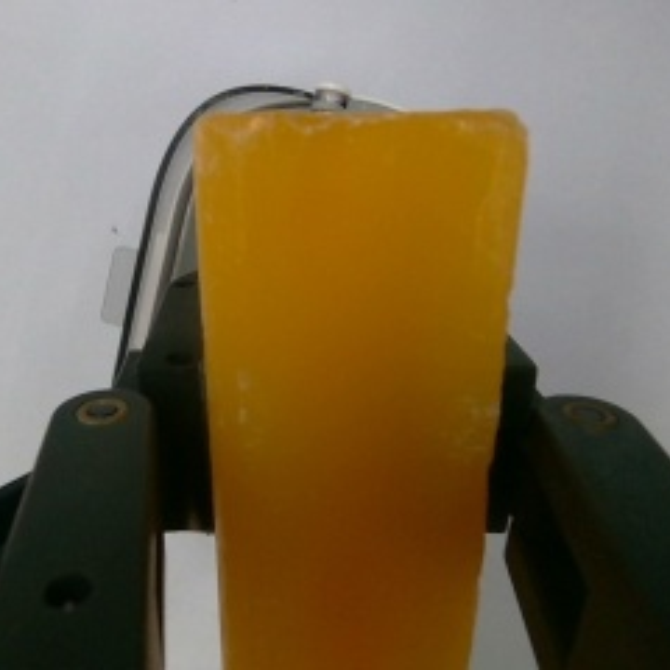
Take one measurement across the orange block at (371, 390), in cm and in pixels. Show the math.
Physical size: about 3.6 cm
Edge pixels: (207, 390), (501, 390)
Size in the image = 501 - 207 = 294 px
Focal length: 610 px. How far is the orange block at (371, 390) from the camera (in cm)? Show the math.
Distance = focal length * physical size / size in the image = 610 * 3.6 / 294 = 7.5 cm
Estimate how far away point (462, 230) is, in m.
0.069
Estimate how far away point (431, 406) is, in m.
0.074
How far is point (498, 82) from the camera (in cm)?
20.2
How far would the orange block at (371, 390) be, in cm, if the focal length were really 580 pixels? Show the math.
Distance = focal length * physical size / size in the image = 580 * 3.6 / 294 = 7.1 cm
